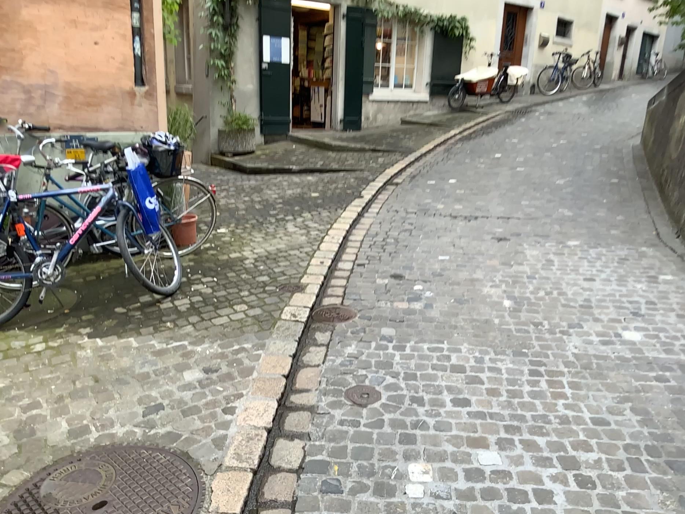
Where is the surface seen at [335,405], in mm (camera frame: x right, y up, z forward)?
(-34, -704, 2767)

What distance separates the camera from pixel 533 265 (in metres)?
4.68

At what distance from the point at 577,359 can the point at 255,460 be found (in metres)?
1.86

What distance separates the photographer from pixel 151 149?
4.22 m

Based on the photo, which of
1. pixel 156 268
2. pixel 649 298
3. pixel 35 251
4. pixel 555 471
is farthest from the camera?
pixel 156 268

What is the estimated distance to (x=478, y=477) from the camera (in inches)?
89.7

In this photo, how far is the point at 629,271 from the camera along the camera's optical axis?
4.55m

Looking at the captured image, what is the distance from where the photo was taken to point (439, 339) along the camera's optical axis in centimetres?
344

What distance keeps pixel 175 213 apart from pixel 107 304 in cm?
101

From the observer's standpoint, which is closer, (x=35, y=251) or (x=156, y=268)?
(x=35, y=251)

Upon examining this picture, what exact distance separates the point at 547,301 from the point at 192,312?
2.37 meters

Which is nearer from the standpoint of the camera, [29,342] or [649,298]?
[29,342]

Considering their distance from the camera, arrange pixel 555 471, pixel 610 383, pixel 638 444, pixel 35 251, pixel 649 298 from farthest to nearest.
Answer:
pixel 649 298 → pixel 35 251 → pixel 610 383 → pixel 638 444 → pixel 555 471

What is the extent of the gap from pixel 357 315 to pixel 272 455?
149 centimetres

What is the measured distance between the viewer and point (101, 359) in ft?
10.4

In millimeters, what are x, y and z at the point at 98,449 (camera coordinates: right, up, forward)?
(-1006, -796, 2410)

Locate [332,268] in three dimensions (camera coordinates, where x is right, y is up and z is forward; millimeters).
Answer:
(-77, -88, 4582)

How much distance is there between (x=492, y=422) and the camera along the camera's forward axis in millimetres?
2633

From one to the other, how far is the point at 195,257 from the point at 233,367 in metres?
1.93

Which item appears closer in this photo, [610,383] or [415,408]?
[415,408]

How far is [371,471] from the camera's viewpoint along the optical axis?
231 centimetres

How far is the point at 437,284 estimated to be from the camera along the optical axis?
4279mm

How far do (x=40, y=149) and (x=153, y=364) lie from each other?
205cm
